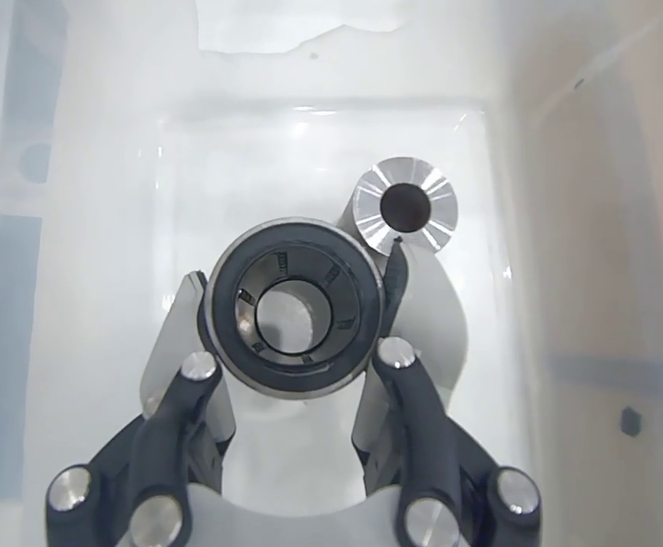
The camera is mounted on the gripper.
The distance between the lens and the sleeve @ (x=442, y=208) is 131 millimetres.
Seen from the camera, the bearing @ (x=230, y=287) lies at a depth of 108 millimetres.
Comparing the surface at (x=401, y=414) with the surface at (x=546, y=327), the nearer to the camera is the surface at (x=401, y=414).
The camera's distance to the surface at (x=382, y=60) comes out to 161 millimetres.
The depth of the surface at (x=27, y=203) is 90 millimetres.
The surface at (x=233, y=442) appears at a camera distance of 161 millimetres.
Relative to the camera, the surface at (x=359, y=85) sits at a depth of 176 millimetres.
